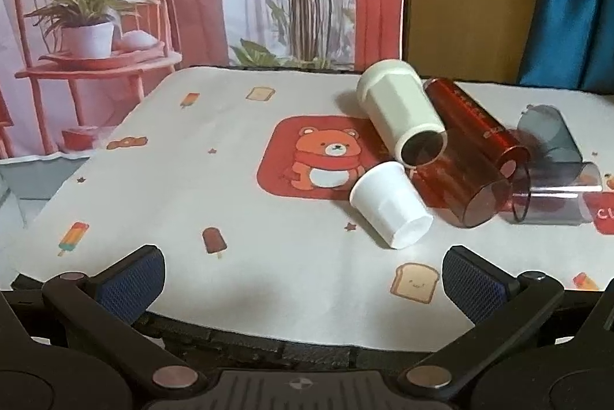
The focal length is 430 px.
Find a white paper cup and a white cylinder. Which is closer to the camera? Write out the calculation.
White paper cup: at (384, 195), depth ≈ 39.7 cm
White cylinder: at (390, 93), depth ≈ 51.7 cm
Depths: 39.7 < 51.7
Closer: white paper cup
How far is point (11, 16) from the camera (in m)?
0.825
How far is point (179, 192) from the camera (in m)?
0.485
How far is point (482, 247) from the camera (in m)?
0.400
